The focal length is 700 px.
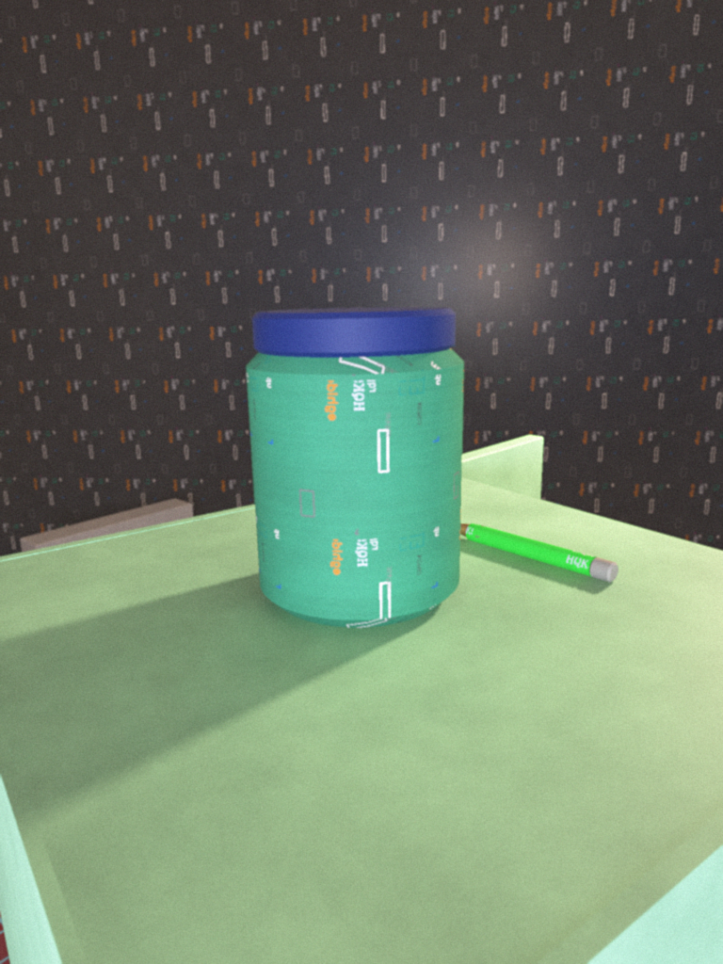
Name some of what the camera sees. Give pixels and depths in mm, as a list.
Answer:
- pen [541,552]: 316 mm

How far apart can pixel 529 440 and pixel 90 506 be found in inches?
105.62

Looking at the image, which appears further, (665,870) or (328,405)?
(328,405)

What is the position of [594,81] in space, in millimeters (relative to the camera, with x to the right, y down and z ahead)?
(779, -1339, 2324)

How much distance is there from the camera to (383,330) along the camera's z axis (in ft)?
0.76

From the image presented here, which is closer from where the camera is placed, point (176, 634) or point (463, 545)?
point (176, 634)

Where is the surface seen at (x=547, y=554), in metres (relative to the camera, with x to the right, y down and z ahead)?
(0.084, 0.033, 0.314)

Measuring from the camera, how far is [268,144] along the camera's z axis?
2485 millimetres

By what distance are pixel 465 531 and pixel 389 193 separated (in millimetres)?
2383

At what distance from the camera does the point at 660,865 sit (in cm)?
15.0

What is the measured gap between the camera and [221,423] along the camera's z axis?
2776mm

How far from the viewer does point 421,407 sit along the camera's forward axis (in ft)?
0.79

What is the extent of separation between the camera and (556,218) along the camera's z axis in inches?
96.32

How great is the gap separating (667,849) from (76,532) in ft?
7.56

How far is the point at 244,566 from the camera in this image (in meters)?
0.32

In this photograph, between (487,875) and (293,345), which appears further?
(293,345)

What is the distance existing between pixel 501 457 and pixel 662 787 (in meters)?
0.39

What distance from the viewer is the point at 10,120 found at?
2.56 metres
